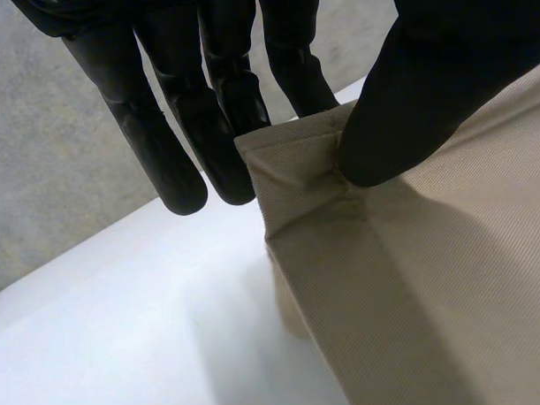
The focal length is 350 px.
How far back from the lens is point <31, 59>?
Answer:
~0.511 m
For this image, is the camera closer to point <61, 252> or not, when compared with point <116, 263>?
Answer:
Nope
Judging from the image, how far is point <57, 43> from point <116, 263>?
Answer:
~0.337 m
